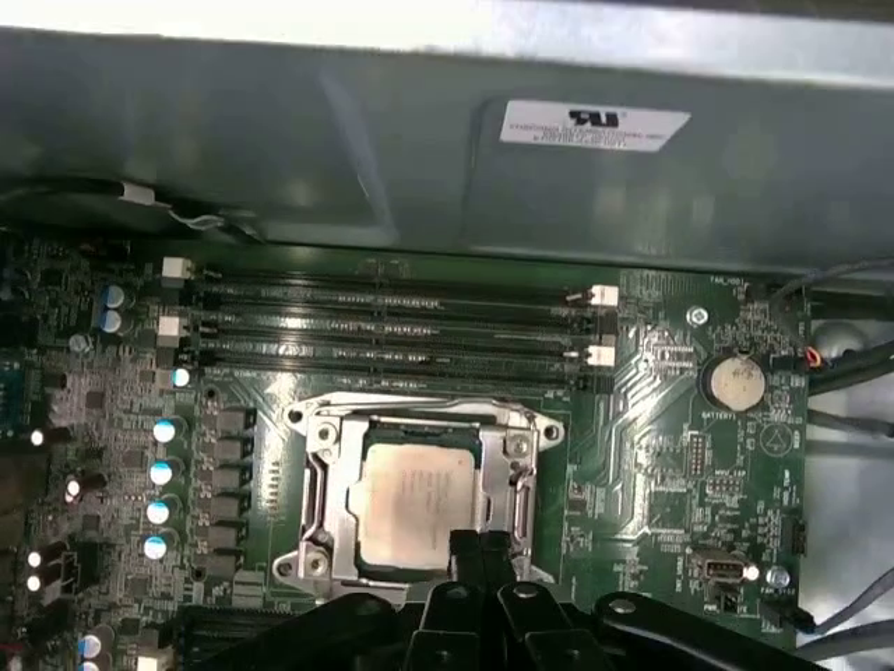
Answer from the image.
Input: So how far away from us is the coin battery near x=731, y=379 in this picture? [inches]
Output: Maybe 7.8 in.
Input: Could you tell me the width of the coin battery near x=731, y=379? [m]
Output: Around 0.022 m across.
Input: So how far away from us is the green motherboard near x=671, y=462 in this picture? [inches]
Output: I'd say 8.0 in.
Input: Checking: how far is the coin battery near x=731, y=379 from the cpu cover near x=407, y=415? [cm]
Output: approx 11.8 cm
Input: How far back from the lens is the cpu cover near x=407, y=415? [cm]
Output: 20.1 cm, roughly.
